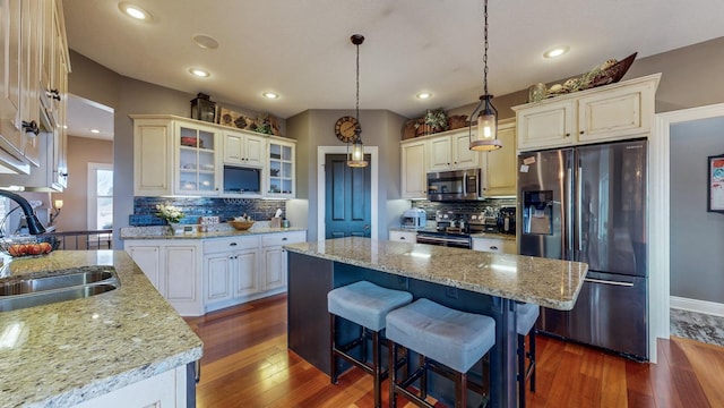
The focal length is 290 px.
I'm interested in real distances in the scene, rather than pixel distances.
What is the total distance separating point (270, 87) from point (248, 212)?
1799 mm

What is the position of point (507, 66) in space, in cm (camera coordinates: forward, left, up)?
(298, -148, 140)

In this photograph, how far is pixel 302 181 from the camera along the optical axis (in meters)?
4.41

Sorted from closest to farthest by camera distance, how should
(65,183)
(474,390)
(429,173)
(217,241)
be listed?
(474,390)
(65,183)
(217,241)
(429,173)

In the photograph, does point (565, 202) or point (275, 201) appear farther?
point (275, 201)

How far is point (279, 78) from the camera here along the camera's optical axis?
330 cm

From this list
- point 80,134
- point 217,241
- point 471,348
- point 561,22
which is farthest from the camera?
point 80,134

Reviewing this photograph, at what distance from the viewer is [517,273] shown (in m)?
1.47

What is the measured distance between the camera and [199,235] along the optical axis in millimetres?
3365

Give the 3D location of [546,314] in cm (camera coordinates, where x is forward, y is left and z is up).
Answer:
(272, -172, -102)

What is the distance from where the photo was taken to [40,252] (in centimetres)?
195

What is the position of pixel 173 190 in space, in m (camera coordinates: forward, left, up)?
(3.37, 2.17, 0.15)

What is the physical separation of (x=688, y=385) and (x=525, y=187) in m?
1.77

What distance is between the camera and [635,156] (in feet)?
7.69

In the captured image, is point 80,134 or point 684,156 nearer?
point 684,156

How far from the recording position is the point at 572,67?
9.84 feet

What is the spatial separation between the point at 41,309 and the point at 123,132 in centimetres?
304

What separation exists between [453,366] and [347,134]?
349 centimetres

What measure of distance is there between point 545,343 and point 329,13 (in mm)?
3319

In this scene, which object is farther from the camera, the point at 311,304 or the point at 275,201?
the point at 275,201

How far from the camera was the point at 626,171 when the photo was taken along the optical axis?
2.38 metres

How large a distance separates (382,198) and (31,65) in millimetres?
3634

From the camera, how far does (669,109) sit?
8.86ft
